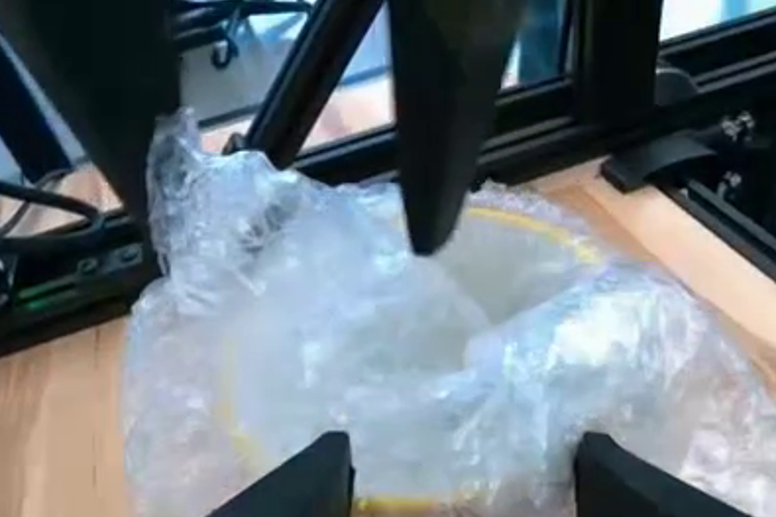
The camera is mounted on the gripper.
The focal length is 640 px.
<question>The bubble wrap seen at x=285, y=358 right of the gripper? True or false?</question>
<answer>False</answer>
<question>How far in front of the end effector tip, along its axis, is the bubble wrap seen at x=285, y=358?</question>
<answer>It's 3.5 centimeters.</answer>
